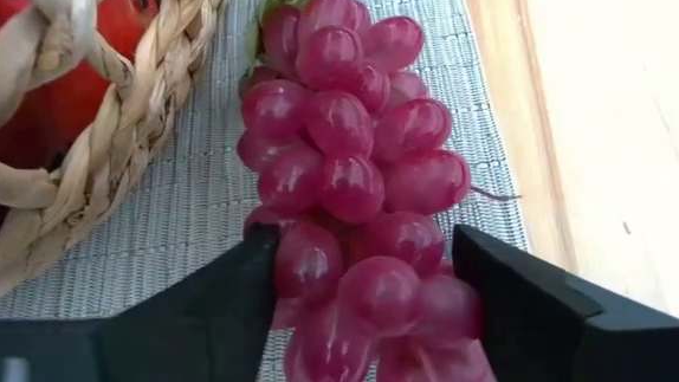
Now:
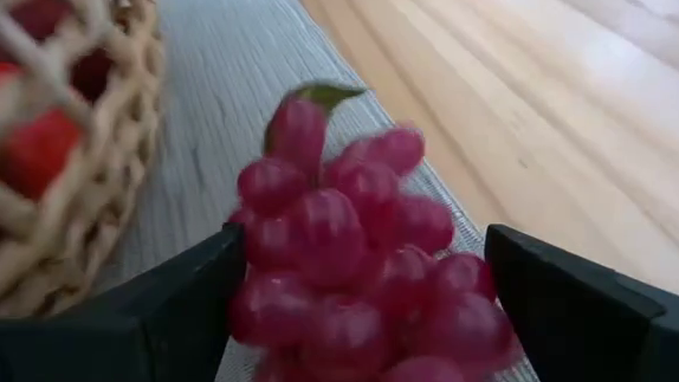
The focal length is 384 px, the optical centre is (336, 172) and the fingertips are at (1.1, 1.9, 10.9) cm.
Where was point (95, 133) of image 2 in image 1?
[134, 81]
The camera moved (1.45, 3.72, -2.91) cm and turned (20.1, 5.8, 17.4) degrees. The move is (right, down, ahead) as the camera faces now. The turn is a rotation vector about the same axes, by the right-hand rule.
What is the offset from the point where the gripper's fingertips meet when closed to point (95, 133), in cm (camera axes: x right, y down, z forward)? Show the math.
Same point in image 1: (134, 81)
Lens distortion: small
With the camera's turn undone = (134, 81) rotated by (-20.1, -5.8, -17.4) degrees = (81, 290)
Shift in y = 290 - 133 = 157 px
Pixels from centre = 290 - 172 = 118 px
Depth = (focal length * move down - pixels from centre * move ahead) / shift = (384 * 3.72 - 118 * (-2.91)) / 157 = (1428.48 - (-343.38)) / 157 = 1771.86 / 157 = 11.3 cm
Right of the camera = (x - centre x) * depth / focal length = (95 - 336) * 11.3 / 384 = -7.1 cm
Down from the camera = (y - centre y) * depth / focal length = (133 - 172) * 11.3 / 384 = -1.1 cm
Offset = (right, down, depth) - fingertips = (-7.1, -1.1, 11.3) - (1.1, 1.9, 10.9) = (-8.2, -3.0, 0.4) cm
Would the fingertips close on that exact spot? no
